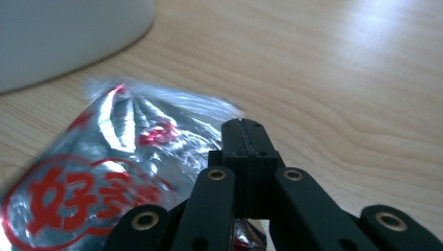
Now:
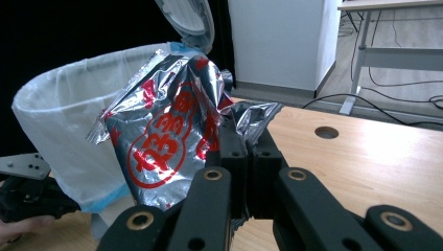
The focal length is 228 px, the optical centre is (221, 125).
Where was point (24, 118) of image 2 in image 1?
out of view
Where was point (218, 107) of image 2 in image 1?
moved
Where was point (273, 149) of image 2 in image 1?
on the gripper
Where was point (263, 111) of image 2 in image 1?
moved
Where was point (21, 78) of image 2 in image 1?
out of view
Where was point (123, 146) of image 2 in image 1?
moved
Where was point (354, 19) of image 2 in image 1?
out of view
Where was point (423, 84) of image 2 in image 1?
out of view
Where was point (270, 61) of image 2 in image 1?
out of view
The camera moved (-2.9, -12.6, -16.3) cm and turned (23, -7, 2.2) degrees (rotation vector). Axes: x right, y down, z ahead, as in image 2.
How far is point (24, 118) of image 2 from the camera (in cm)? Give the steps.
In image 1: out of view, so can't triangulate
Depth ≈ 20.9 cm
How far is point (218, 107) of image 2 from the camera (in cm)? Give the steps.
In image 1: it moved, so can't triangulate
Depth ≈ 11.6 cm
